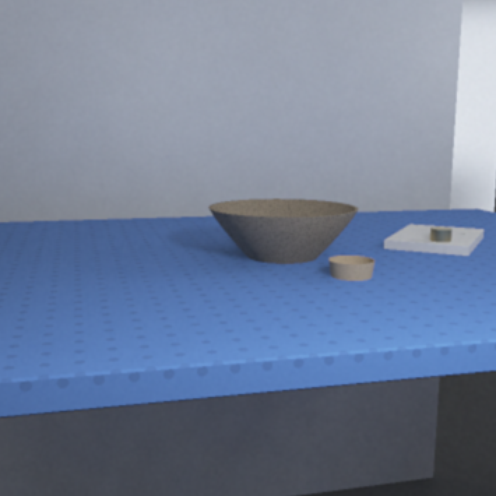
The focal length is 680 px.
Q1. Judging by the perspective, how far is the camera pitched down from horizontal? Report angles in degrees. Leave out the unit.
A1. 11

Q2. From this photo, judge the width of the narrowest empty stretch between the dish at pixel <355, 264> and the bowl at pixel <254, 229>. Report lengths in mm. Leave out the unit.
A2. 38

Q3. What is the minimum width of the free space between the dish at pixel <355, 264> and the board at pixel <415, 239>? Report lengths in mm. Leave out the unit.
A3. 175

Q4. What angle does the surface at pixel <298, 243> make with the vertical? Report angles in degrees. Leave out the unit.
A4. 39

